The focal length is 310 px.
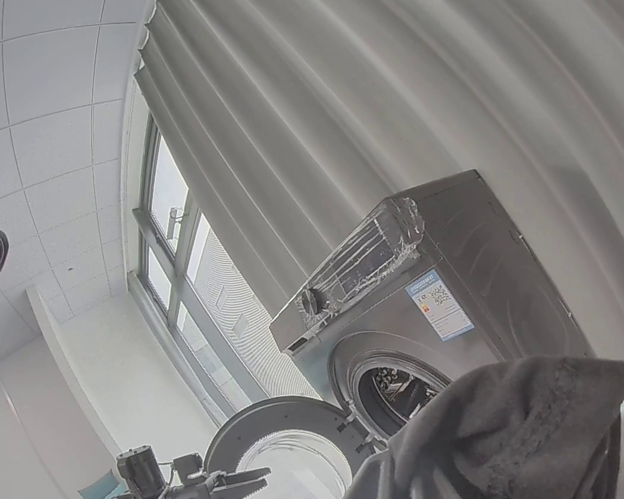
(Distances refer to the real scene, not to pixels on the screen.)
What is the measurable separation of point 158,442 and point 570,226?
4.269 m

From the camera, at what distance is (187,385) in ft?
12.125

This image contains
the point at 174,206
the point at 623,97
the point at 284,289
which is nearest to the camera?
the point at 623,97

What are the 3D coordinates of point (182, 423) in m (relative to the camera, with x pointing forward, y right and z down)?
(3.428, -1.683, 2.019)

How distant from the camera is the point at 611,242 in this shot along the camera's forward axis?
0.513m

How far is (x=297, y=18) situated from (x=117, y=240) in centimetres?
326.1

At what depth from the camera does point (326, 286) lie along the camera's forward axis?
2.016 ft

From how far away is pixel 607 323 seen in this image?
548 millimetres

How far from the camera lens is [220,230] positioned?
1.638 meters

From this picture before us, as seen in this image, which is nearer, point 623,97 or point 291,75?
point 623,97

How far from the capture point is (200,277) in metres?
2.930

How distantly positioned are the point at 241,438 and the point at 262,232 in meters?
0.918

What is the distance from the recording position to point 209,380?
3.683 m

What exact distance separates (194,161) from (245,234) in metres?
0.550

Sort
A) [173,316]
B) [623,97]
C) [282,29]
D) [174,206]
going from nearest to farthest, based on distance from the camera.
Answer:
1. [623,97]
2. [282,29]
3. [174,206]
4. [173,316]

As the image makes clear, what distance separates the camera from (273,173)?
1294 millimetres

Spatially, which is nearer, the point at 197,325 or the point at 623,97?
the point at 623,97

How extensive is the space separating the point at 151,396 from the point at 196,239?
2204 mm

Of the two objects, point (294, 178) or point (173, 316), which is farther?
point (173, 316)

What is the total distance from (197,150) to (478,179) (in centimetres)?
138.3

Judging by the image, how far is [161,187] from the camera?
2833 millimetres

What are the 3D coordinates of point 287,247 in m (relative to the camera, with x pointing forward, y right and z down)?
(1.321, -0.104, -0.009)

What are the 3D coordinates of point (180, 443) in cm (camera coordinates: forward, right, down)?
(327.3, -170.3, 220.9)
